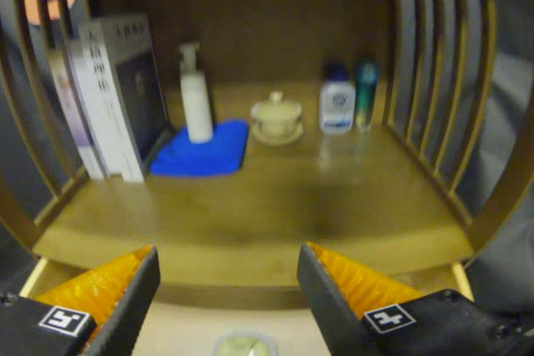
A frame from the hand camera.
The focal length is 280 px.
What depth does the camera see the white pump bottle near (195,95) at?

460 millimeters

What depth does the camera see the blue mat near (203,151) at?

457 millimeters

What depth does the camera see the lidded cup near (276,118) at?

440 millimeters

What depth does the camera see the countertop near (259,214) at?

330 millimeters

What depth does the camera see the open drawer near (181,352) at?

259 millimeters

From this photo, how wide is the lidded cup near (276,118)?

86 millimeters

